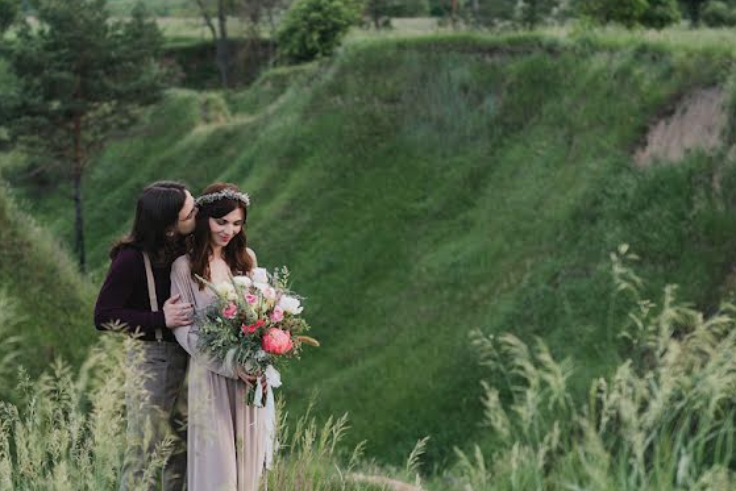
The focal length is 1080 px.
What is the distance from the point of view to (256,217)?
38993 millimetres

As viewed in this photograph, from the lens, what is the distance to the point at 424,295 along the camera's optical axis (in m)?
29.9

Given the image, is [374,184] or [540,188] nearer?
[540,188]

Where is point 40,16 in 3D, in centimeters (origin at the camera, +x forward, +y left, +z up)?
(4754, 1468, 1027)

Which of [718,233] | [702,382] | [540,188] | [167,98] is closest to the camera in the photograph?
[702,382]

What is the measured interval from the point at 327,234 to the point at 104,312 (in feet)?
91.9

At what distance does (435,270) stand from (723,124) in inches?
351

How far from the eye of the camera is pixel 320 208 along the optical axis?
36.8 meters

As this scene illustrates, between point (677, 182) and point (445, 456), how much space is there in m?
8.22

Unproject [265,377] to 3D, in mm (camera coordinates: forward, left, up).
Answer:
(7392, 704, -902)

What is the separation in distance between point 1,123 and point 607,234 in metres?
30.9

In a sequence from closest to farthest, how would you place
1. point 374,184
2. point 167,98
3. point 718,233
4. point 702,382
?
point 702,382, point 718,233, point 374,184, point 167,98

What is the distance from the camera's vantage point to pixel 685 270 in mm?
23397

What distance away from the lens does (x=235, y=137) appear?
173 ft

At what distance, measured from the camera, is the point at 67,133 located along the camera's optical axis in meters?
48.0

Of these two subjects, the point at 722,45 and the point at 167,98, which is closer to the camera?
the point at 722,45

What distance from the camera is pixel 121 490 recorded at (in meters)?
5.89

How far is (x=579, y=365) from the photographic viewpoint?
2333 cm

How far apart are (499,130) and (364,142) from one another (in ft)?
20.7

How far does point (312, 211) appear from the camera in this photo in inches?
1455

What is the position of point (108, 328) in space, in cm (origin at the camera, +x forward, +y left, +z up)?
(734, 178, -57)

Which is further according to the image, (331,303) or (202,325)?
(331,303)

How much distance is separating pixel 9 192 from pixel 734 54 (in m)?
17.3
